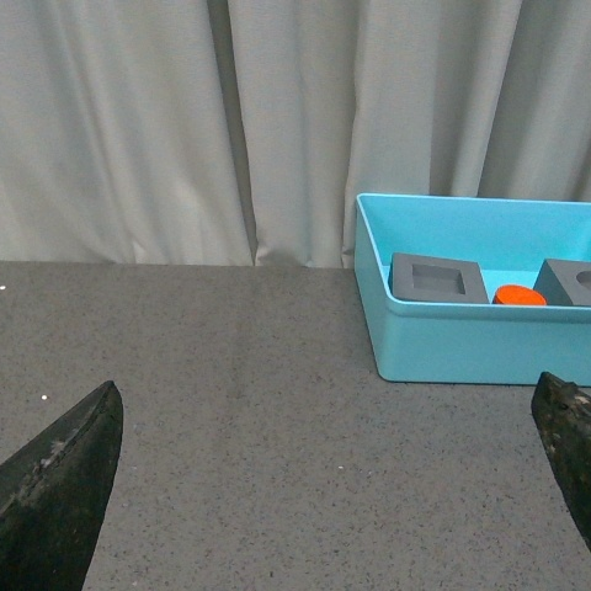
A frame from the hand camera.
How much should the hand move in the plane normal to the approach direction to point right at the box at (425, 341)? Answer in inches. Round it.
5 right, then 7 down
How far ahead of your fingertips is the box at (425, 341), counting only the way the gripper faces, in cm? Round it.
29
